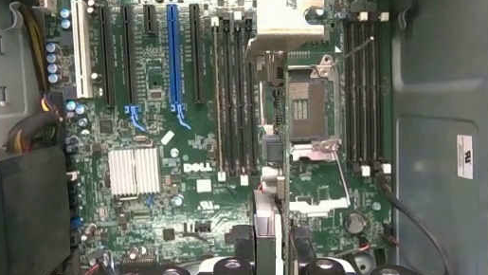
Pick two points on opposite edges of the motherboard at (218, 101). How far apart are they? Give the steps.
Actual size ≈ 30.6 cm
Edges: (63, 109), (390, 93)
Size in pixels = √((390 - 63)² + (109 - 93)²) = 327 px
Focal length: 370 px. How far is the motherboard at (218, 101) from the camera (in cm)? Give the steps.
Depth = focal length · actual size / size in pixels = 370 · 30.6 / 327 = 34.6 cm
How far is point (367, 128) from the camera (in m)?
0.361
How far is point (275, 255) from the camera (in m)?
0.130
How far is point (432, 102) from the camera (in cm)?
30.0
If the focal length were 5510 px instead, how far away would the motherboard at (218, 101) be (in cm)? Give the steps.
Depth = focal length · actual size / size in pixels = 5510 · 30.6 / 327 = 515.6 cm
